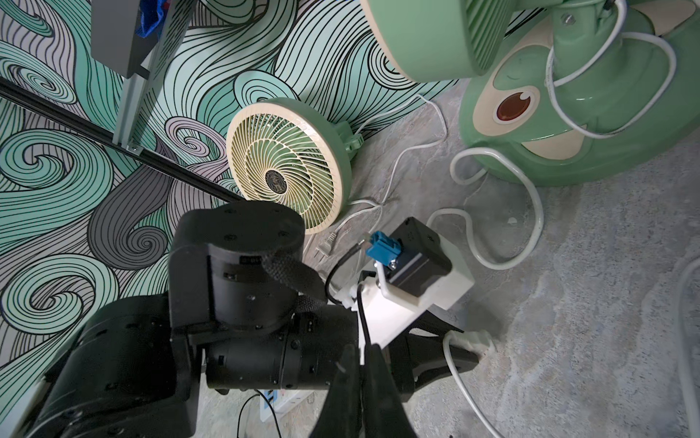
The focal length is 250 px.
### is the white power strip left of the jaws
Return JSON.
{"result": true}

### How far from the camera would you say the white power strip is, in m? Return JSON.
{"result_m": 0.357}

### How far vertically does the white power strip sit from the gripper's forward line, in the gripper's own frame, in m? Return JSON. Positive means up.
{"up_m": -0.294}

